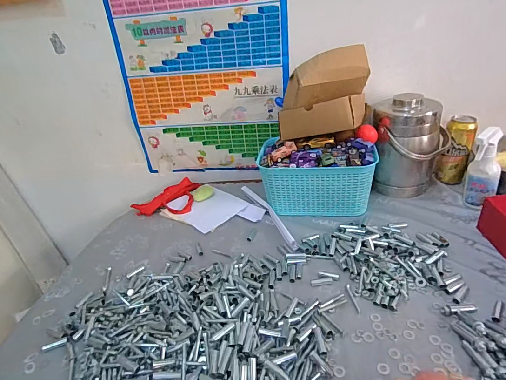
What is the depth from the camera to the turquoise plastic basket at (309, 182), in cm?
79.0
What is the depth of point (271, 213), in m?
0.771
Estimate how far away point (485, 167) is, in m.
0.639
